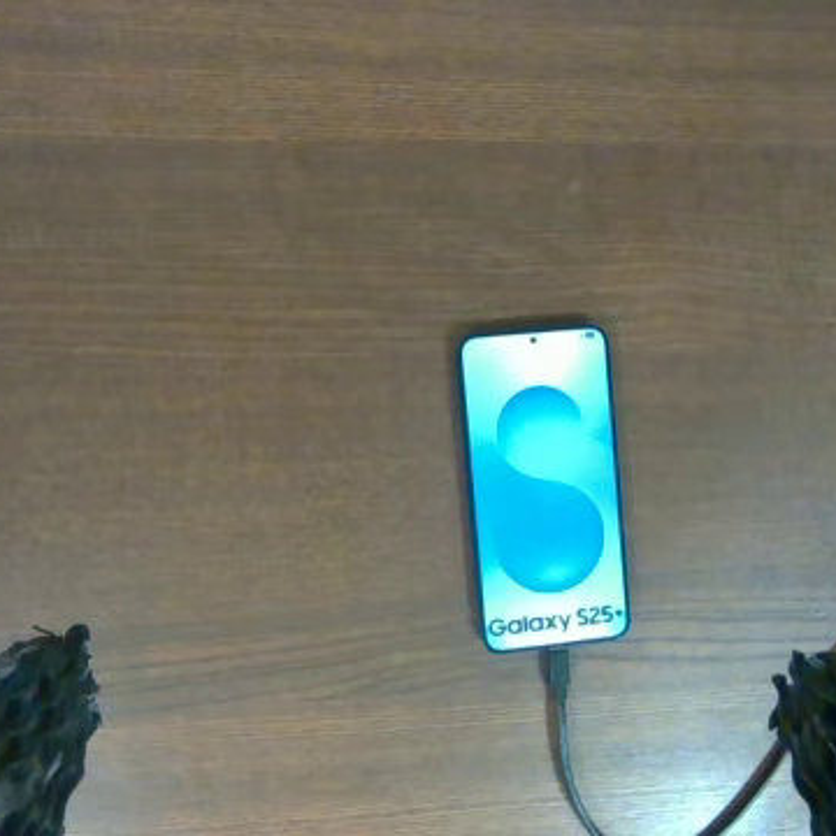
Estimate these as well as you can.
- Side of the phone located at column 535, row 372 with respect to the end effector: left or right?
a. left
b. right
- b
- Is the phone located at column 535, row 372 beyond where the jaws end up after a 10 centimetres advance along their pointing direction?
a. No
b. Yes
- b
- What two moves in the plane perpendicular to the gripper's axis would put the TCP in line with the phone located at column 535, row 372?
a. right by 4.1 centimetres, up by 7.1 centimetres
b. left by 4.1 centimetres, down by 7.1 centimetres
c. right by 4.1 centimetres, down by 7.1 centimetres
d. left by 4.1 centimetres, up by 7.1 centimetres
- c
